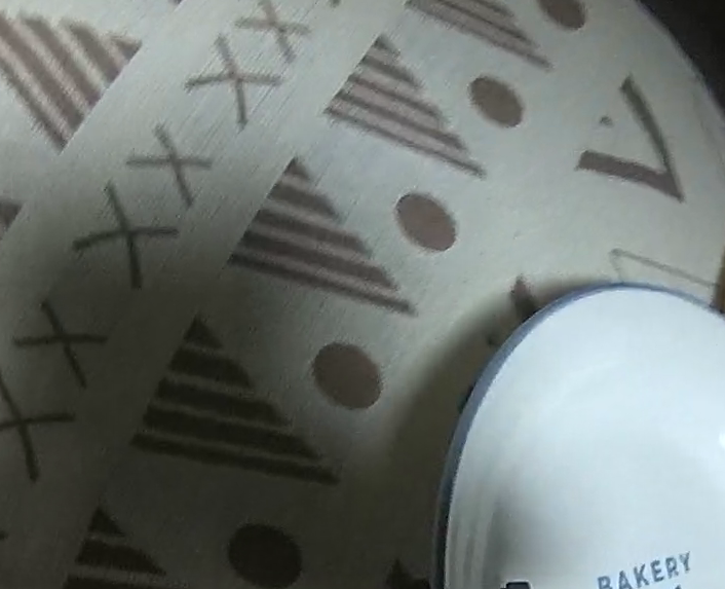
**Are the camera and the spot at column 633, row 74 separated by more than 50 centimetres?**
Nope.

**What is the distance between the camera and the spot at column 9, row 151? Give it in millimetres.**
The depth is 150 millimetres.

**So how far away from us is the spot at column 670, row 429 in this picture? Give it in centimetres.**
Roughly 19.5 centimetres from the viewpoint.

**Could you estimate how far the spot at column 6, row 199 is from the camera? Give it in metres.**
It's roughly 0.149 metres from the lens.

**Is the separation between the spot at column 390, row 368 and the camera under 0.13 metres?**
Nope.

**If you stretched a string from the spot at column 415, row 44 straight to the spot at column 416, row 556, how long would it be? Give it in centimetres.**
13.3 centimetres or so.

